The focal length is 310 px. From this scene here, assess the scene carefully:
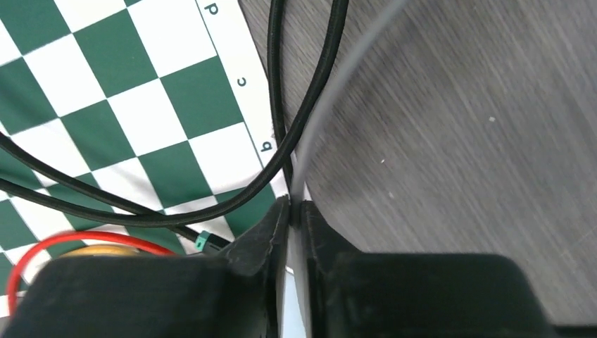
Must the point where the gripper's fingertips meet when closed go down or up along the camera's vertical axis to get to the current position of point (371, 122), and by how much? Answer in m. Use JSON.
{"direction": "up", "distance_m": 0.042}

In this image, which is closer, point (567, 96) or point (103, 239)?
point (567, 96)

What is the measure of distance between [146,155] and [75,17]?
0.081m

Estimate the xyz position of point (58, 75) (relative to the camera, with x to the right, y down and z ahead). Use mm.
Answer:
(-140, -55, 174)

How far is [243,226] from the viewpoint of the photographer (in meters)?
0.195

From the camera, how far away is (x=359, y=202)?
0.180 metres

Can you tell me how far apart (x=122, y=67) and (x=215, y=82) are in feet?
0.177

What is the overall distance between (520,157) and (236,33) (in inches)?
6.34

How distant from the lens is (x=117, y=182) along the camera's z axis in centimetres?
19.5

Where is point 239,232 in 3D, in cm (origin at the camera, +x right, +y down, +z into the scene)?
(-4.0, 4.0, 19.7)

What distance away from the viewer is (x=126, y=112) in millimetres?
177

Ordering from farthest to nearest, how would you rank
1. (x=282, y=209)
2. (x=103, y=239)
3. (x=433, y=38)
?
(x=103, y=239) → (x=433, y=38) → (x=282, y=209)

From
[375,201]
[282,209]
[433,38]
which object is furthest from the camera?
[375,201]

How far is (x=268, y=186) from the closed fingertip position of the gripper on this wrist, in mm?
37

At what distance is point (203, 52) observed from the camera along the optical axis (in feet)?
0.522

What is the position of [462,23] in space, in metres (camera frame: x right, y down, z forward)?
(0.075, -0.068, 0.140)

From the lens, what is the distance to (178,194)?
19.3cm

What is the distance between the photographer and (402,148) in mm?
165

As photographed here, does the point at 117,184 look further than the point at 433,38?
Yes

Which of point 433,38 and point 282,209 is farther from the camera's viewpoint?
point 433,38

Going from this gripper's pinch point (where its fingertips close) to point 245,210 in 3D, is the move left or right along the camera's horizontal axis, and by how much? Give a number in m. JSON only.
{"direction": "left", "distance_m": 0.031}

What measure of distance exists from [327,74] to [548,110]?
11.1 centimetres

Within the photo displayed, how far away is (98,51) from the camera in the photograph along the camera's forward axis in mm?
166

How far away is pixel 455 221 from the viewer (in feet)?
0.576

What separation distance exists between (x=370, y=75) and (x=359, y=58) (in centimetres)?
1.1

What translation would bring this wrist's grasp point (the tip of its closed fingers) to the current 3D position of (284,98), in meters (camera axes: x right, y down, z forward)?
(-0.006, -0.055, 0.014)

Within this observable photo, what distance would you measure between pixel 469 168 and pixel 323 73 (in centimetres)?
9.5
